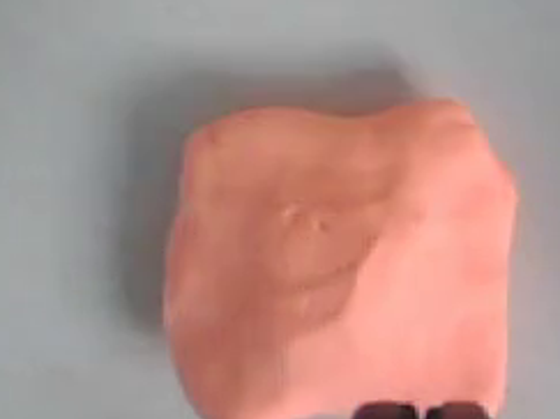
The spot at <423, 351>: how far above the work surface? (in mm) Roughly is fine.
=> 16
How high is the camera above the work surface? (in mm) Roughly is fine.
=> 170
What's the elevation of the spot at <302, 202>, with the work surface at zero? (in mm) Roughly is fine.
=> 15
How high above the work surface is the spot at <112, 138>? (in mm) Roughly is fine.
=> 0
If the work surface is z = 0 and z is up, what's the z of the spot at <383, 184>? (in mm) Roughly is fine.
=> 16
